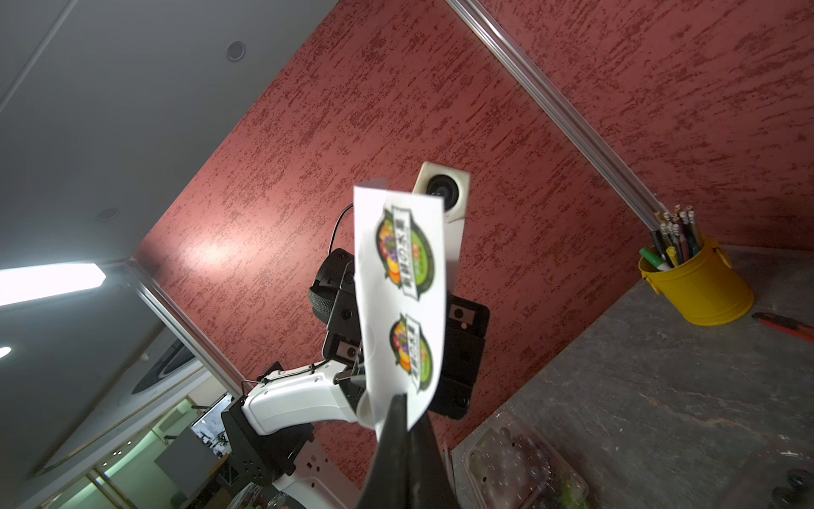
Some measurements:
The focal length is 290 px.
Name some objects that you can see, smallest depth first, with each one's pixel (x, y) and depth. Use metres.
1. yellow bucket: [706, 289], 0.444 m
2. clear plastic container: [508, 465], 0.458 m

